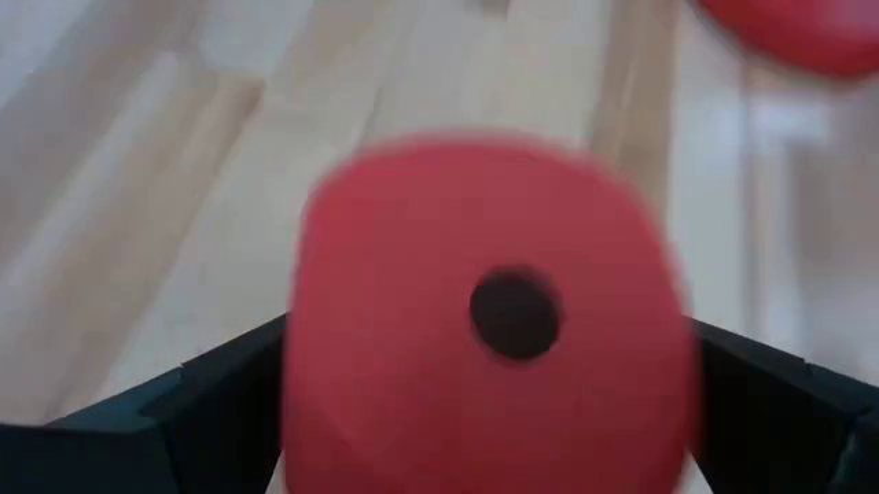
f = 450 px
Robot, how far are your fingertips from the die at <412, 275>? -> ~4 cm
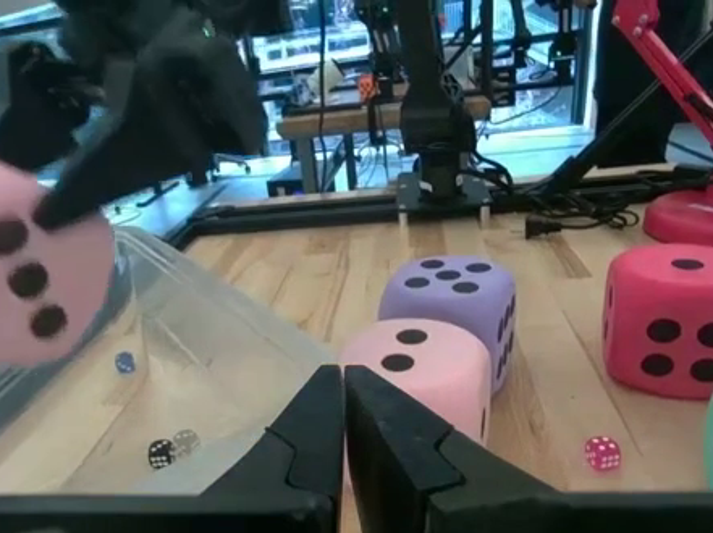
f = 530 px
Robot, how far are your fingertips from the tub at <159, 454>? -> ~28 cm
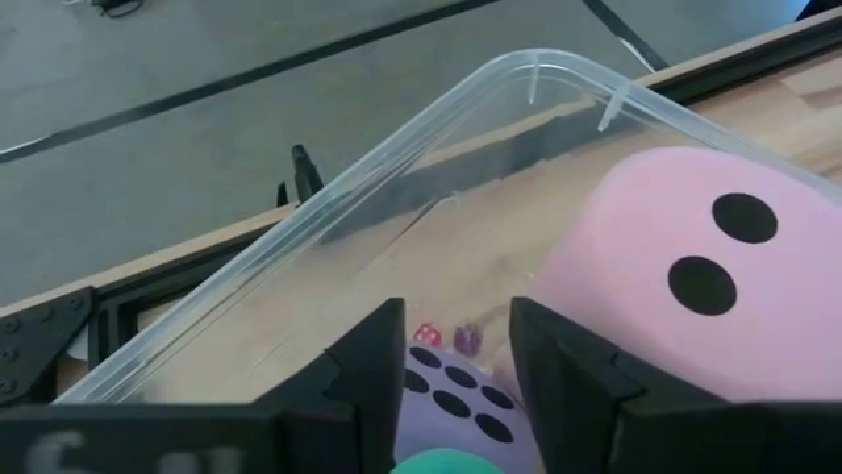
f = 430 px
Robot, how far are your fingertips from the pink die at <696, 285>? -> ~6 cm
